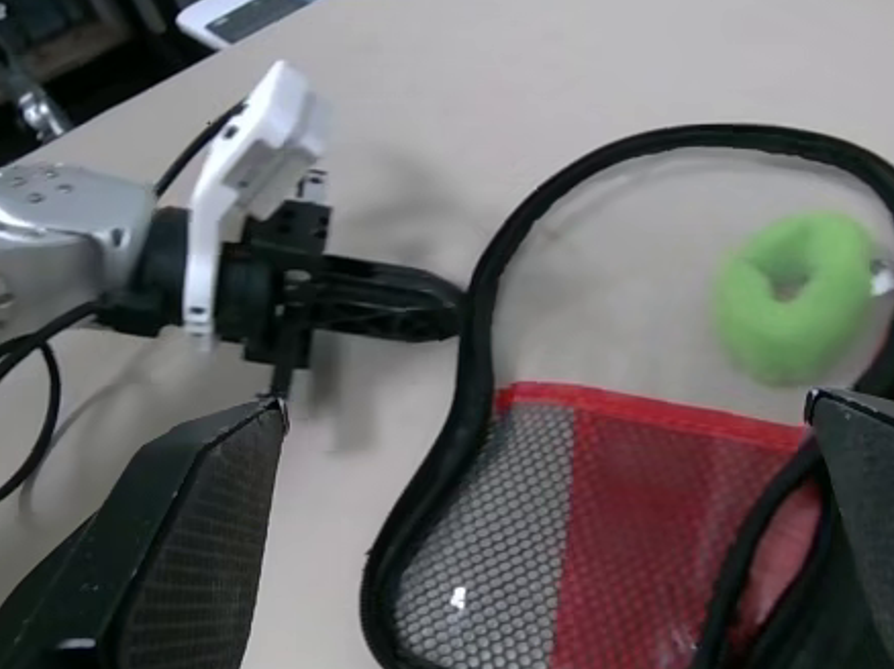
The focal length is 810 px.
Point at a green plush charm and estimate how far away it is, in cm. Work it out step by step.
Location: (795, 286)
Opposite edges: (733, 359), (863, 229)
Size in pixels = √((863 - 733)² + (359 - 229)²) = 184 px
Real size ≈ 7.2 cm
Distance = focal length × real size / size in pixels = 810 × 7.2 / 184 = 31.7 cm
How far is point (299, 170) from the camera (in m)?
0.33
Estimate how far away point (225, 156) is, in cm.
30.8
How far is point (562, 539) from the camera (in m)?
0.28
